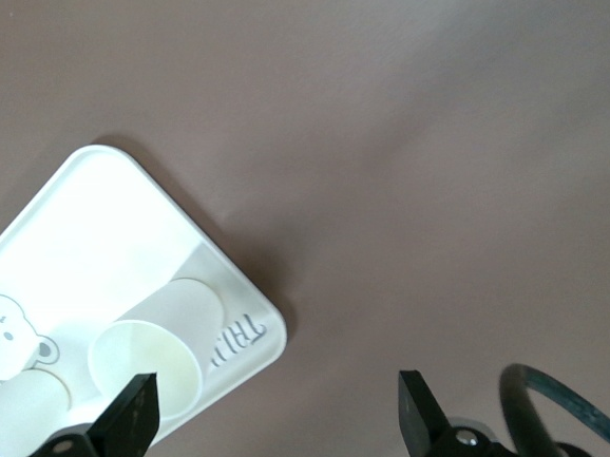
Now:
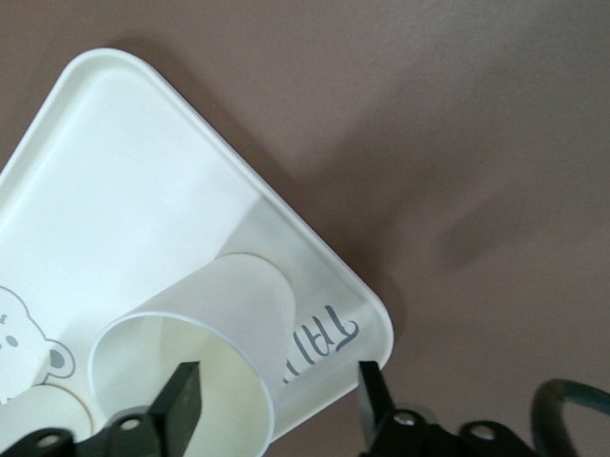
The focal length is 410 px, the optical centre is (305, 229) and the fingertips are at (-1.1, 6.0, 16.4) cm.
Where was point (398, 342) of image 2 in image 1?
[292, 339]
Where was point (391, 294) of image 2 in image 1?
[286, 308]
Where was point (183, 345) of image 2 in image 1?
[146, 339]
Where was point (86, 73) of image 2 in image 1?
[84, 159]
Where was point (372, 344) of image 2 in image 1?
[274, 340]
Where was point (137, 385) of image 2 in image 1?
[117, 365]
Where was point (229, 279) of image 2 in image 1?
[178, 298]
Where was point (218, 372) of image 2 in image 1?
[168, 357]
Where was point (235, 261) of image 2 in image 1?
[183, 283]
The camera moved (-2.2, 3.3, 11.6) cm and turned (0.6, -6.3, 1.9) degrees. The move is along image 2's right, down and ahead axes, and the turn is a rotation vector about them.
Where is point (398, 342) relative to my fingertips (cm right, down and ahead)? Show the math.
Match in image 1: (292, 339)
Lens distortion: small
With the camera's turn undone = (292, 339) rotated by (-0.6, 6.3, -1.9) degrees = (341, 344)
Disparity in x = 341 - 398 = -57 px
Pixels from centre = 341 - 305 = 36 px
Depth = (focal length * move right - pixels from centre * move ahead) / disparity = (410 * (-2.2) - 36 * 11.6) / (-57) = (-902 - 417.6) / (-57) = -1319.6 / (-57) = 23.2 cm
Right of the camera = (x - centre x) * depth / focal length = (398 - 305) * 23.2 / 410 = 5.3 cm
Down from the camera = (y - centre y) * depth / focal length = (342 - 229) * 23.2 / 410 = 6.4 cm
From the fingertips = (right, down, depth) - fingertips = (5.3, 6.4, 23.2) - (-1.1, 6.0, 16.4) = (6.4, 0.4, 6.8) cm
If I closed now, would that point be between the fingertips? no
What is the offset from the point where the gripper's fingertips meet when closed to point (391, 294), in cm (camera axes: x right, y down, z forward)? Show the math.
Match in image 1: (286, 308)
Lens distortion: small
With the camera's turn undone = (286, 308) rotated by (-0.6, 6.3, -1.9) degrees = (334, 312)
Disparity in x = 334 - 391 = -57 px
Pixels from centre = 334 - 305 = 29 px
Depth = (focal length * move right - pixels from centre * move ahead) / disparity = (410 * (-2.2) - 29 * 11.6) / (-57) = (-902 - 336.4) / (-57) = -1238.4 / (-57) = 21.7 cm
Right of the camera = (x - centre x) * depth / focal length = (391 - 305) * 21.7 / 410 = 4.6 cm
Down from the camera = (y - centre y) * depth / focal length = (294 - 229) * 21.7 / 410 = 3.4 cm
From the fingertips = (right, down, depth) - fingertips = (4.6, 3.4, 21.7) - (-1.1, 6.0, 16.4) = (5.7, -2.6, 5.3) cm
If I closed now, would that point be between the fingertips? no
